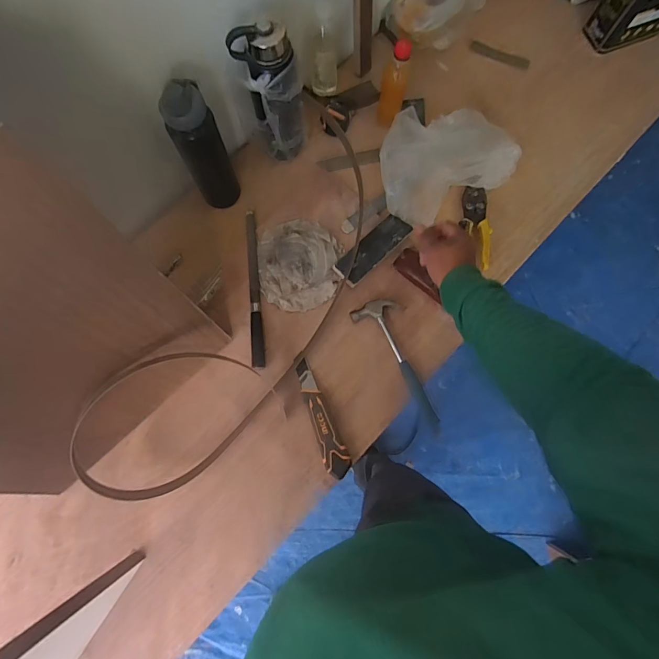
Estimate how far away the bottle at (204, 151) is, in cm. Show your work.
Opposite edges: (169, 81), (231, 206)
Actual size across the line of sight: about 24.9 cm
Size in the image = sqrt((231 - 169)^2 + (206 - 81)^2) = 140 px
Focal length: about 390 px
Distance from the camera = focal length * actual size / size in the image = 390 * 24.9 / 140 = 69.4 cm
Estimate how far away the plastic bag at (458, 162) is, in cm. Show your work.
Opposite edges: (379, 155), (521, 155)
Actual size across the line of sight: about 29.1 cm
Size in the image = 521 - 379 = 142 px
Distance from the camera = focal length * actual size / size in the image = 390 * 29.1 / 142 = 79.9 cm
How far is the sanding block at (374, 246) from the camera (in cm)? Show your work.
Opposite edges: (342, 276), (403, 221)
Actual size across the line of sight: about 16.2 cm
Size in the image = sqrt((403 - 342)^2 + (276 - 221)^2) = 82 px
Distance from the camera = focal length * actual size / size in the image = 390 * 16.2 / 82 = 77.0 cm
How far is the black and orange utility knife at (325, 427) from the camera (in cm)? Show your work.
Opposite edges: (299, 363), (344, 476)
Actual size across the line of sight: about 22.1 cm
Size in the image = sqrt((344 - 299)^2 + (476 - 363)^2) = 122 px
Distance from the camera = focal length * actual size / size in the image = 390 * 22.1 / 122 = 70.6 cm
